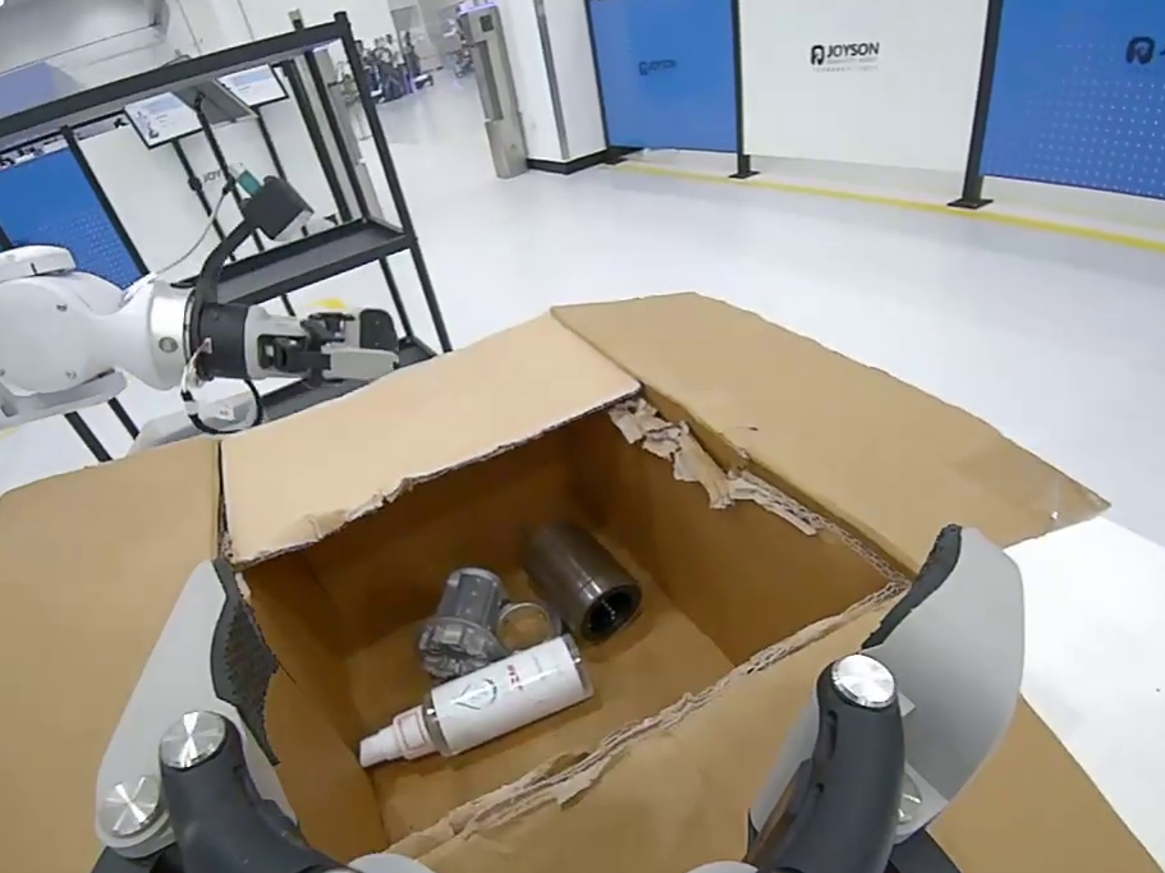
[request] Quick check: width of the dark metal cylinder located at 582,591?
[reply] 5.1 cm
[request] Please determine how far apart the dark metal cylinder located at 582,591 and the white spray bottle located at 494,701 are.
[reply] 8.1 cm
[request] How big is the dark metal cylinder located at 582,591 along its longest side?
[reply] 8.7 cm
